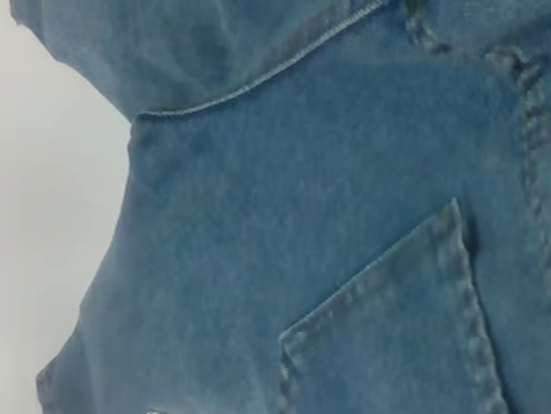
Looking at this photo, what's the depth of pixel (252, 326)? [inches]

around 13.9 inches

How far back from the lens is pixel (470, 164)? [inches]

around 9.9 inches

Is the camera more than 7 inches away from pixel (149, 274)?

yes

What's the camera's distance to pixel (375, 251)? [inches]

around 11.3 inches

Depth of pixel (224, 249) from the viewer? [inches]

around 14.4 inches

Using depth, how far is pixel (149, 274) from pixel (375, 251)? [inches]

around 6.1 inches

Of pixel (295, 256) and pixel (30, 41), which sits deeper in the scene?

pixel (30, 41)

